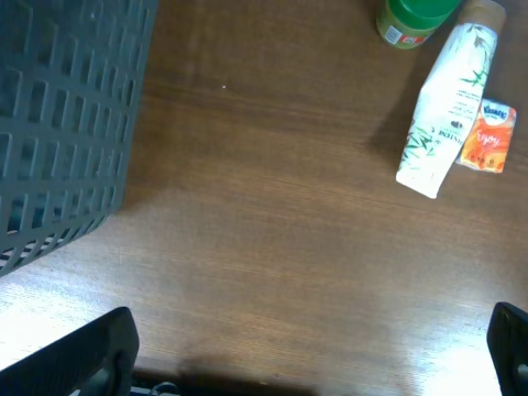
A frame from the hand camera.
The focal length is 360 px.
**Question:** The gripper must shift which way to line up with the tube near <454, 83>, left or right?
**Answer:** Right.

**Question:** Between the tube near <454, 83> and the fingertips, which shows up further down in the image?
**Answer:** The fingertips.

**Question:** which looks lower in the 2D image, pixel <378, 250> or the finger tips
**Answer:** The finger tips.

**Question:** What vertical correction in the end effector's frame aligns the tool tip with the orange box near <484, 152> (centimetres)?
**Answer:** Down by 5.7 centimetres.

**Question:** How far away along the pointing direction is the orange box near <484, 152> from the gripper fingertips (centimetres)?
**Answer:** About 31.2 centimetres.

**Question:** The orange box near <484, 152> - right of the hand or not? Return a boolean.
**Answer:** True

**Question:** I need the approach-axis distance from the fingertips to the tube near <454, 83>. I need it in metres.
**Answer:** About 0.331 metres.

